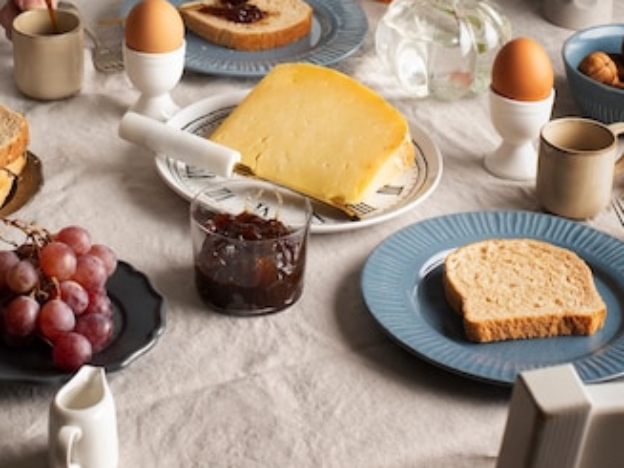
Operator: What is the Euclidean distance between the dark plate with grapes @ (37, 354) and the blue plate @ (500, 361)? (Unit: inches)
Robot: 13.6
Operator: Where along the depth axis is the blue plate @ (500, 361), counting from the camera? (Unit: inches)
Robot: 71.6
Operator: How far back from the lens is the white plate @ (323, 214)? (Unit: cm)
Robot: 198.5
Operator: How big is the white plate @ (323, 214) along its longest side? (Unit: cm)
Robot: 22.8
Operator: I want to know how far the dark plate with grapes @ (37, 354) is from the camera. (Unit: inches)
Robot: 70.7
